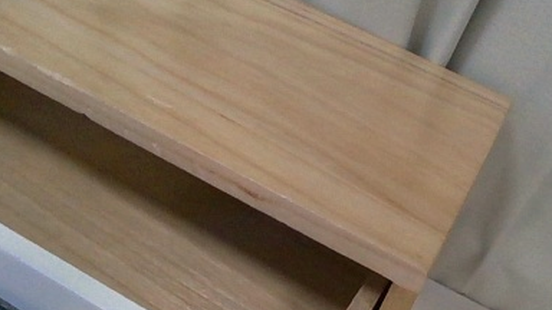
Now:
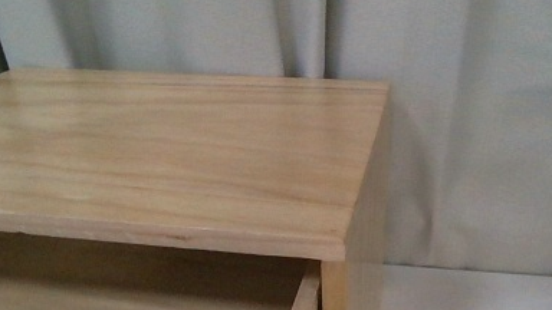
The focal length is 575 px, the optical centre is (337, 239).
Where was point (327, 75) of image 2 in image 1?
[450, 66]
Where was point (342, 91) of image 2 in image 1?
[463, 91]
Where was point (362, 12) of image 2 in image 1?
[516, 16]
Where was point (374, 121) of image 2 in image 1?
[487, 139]
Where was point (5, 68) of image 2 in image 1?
out of view
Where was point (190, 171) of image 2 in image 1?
[283, 119]
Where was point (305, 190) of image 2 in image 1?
[399, 192]
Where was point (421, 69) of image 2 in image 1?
[548, 100]
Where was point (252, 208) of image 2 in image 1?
[338, 192]
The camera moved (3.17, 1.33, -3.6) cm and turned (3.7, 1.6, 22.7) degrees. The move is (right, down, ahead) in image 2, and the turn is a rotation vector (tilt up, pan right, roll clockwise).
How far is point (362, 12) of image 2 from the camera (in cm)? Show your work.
In image 1: (516, 16)
Lens distortion: small
With the camera's turn undone = (516, 16) rotated by (-3.7, -1.6, -22.7) degrees = (405, 11)
Parallax in x = 405 - 362 = 43 px
Pixels from centre = 405 - 337 = 68 px
Depth = (focal length · move right - pixels from centre · move ahead) / parallax = (575 · 3.17 - 68 · (-3.6)) / 43 = (1822.75 - (-244.8)) / 43 = 2067.55 / 43 = 48.1 cm
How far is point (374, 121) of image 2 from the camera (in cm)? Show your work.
In image 1: (487, 139)
Lens distortion: small
With the camera's turn undone = (487, 139) rotated by (-3.7, -1.6, -22.7) degrees = (427, 130)
Parallax in x = 427 - 374 = 53 px
Pixels from centre = 427 - 337 = 90 px
Depth = (focal length · move right - pixels from centre · move ahead) / parallax = (575 · 3.17 - 90 · (-3.6)) / 53 = (1822.75 - (-324)) / 53 = 2146.75 / 53 = 40.5 cm
